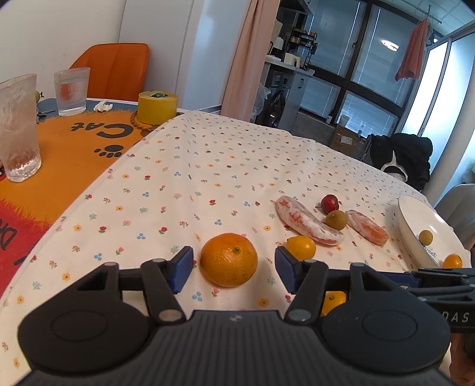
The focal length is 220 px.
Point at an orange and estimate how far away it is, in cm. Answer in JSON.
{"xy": [228, 260], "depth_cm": 14.7}
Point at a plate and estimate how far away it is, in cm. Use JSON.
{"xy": [416, 216], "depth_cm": 31.1}
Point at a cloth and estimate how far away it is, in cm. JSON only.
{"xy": [205, 176], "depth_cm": 27.3}
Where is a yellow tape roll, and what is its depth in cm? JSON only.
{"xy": [157, 106], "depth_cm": 36.2}
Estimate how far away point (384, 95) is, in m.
2.020
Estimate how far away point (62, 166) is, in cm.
22.5
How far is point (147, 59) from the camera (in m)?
0.756
